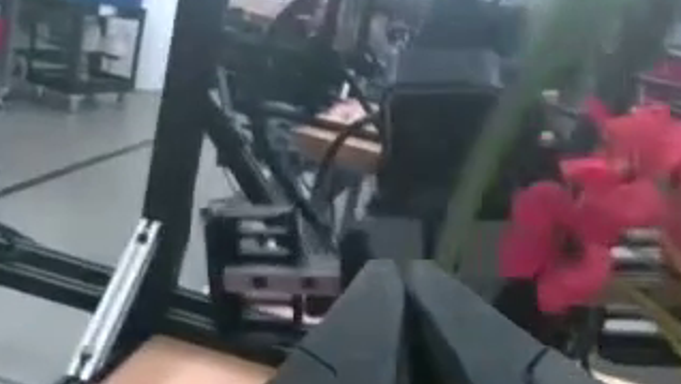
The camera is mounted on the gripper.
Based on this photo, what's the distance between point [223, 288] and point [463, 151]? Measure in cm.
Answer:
11.1 centimeters.
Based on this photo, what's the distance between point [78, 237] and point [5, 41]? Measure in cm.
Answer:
229.7 centimeters.
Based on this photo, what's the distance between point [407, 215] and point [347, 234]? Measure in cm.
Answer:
2.9 centimeters.
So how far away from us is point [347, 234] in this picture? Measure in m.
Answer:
0.254 meters.
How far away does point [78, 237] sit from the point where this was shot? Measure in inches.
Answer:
109.1 inches.
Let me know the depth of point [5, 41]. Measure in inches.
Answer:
174.2 inches.
